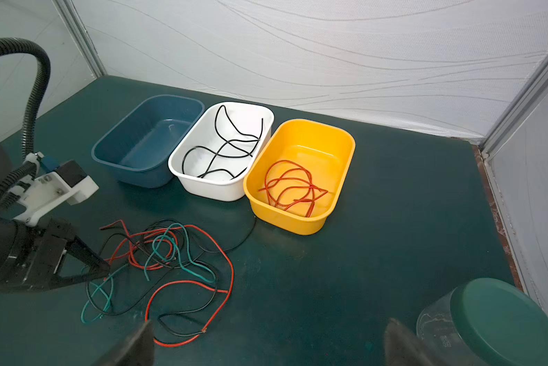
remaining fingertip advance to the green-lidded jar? around 3.4 inches
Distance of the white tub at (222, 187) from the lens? around 16.4 inches
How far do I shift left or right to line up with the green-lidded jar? right by 8.2 inches
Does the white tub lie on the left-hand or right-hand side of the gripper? left
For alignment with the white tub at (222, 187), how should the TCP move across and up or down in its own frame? left by 3.1 inches; down by 3.1 inches
